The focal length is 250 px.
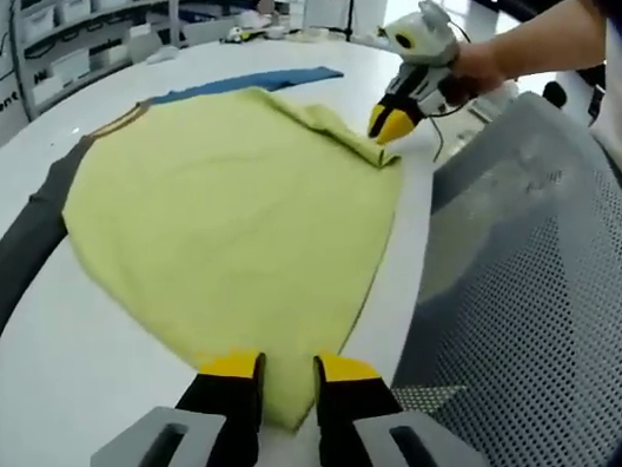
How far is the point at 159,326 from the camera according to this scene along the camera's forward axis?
119 millimetres

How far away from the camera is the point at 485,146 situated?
20.2 cm

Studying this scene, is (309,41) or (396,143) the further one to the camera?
(309,41)

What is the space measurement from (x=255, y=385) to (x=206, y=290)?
7.9 centimetres

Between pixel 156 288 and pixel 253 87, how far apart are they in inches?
13.23

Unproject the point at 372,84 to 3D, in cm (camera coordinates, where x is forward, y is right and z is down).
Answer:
(50.6, 15.2, -35.2)

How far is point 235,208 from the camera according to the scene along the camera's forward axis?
0.19 m

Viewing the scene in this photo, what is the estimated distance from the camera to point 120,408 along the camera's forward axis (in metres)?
0.08

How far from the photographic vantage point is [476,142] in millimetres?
219

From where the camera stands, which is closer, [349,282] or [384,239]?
[349,282]

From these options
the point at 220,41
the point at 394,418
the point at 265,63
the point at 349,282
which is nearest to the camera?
the point at 394,418

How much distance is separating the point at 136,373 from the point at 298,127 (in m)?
0.29

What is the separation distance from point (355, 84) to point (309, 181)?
40.0 centimetres

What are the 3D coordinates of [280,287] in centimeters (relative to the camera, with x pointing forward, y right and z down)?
(14.8, -1.8, 3.2)

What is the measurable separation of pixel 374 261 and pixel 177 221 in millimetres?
148

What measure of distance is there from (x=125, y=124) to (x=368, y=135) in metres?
0.34

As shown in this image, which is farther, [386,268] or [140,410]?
[386,268]

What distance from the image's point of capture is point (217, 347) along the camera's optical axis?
0.12 meters

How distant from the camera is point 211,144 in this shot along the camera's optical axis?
0.799ft

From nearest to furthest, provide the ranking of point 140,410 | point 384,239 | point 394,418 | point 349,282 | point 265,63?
point 394,418 < point 140,410 < point 349,282 < point 384,239 < point 265,63

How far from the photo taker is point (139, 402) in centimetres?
8.7

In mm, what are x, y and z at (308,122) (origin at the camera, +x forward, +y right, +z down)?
(288, -2, -137)

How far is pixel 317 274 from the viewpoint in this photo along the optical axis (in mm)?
158
